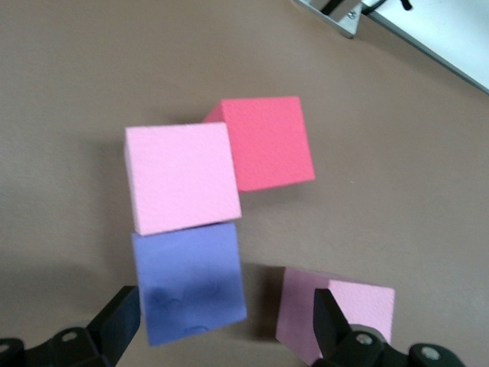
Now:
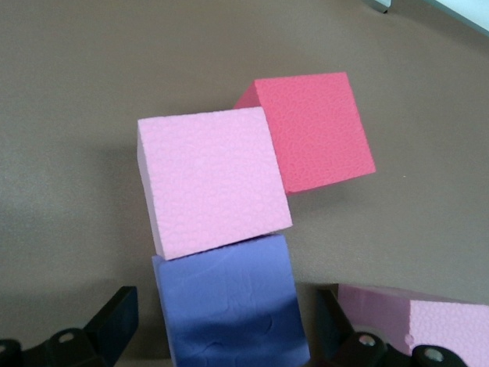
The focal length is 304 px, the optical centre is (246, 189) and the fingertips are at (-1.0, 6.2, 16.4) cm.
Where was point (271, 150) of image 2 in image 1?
[229, 157]
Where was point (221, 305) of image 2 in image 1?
[181, 272]
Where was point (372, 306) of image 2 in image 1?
[306, 285]
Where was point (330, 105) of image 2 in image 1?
[282, 123]
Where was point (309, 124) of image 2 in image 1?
[263, 138]
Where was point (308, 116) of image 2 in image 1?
[263, 132]
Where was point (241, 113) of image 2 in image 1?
[208, 127]
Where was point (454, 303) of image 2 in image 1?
[365, 284]
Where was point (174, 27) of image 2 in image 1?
[163, 42]
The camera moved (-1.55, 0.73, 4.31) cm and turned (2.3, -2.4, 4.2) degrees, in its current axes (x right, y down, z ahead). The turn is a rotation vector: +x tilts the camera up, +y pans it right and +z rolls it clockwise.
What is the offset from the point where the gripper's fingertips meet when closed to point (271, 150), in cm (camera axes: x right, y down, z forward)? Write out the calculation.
In image 1: (229, 157)
Lens distortion: small
Corrected for the turn = (229, 157) rotated by (-2.3, 2.4, -4.2) degrees = (240, 170)
Disparity in x = 240 − 271 = -31 px
Pixels from centre = 240 − 246 = -6 px
Depth = (focal length × move right − pixels from centre × move ahead) ÷ disparity = (304 × (-1.55) − (-6) × 4.31) ÷ (-31) = (-471.2 − (-25.86)) ÷ (-31) = -445.34 ÷ (-31) = 14.4 cm
Right of the camera = (x − centre x) × depth ÷ focal length = (271 − 246) × 14.4 ÷ 304 = 1.2 cm
Down from the camera = (y − centre y) × depth ÷ focal length = (150 − 189) × 14.4 ÷ 304 = -1.8 cm
From the fingertips = (right, down, depth) − fingertips = (1.2, -1.8, 14.4) − (-1.0, 6.2, 16.4) = (2.2, -8.0, -2.0) cm
Between the fingers? no
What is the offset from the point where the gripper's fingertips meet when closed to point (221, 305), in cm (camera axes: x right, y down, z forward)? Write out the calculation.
In image 1: (181, 272)
Lens distortion: small
Corrected for the turn = (181, 272) rotated by (-2.3, 2.4, -4.2) degrees = (200, 289)
Disparity in x = 200 − 221 = -21 px
Pixels from centre = 200 − 246 = -46 px
Depth = (focal length × move right − pixels from centre × move ahead) ÷ disparity = (304 × (-1.55) − (-46) × 4.31) ÷ (-21) = (-471.2 − (-198.26)) ÷ (-21) = -272.94 ÷ (-21) = 13.0 cm
Right of the camera = (x − centre x) × depth ÷ focal length = (221 − 246) × 13.0 ÷ 304 = -1.1 cm
Down from the camera = (y − centre y) × depth ÷ focal length = (305 − 189) × 13.0 ÷ 304 = 5.0 cm
From the fingertips = (right, down, depth) − fingertips = (-1.1, 5.0, 13.0) − (-1.0, 6.2, 16.4) = (-0.1, -1.2, -3.4) cm
Between the fingers? maybe
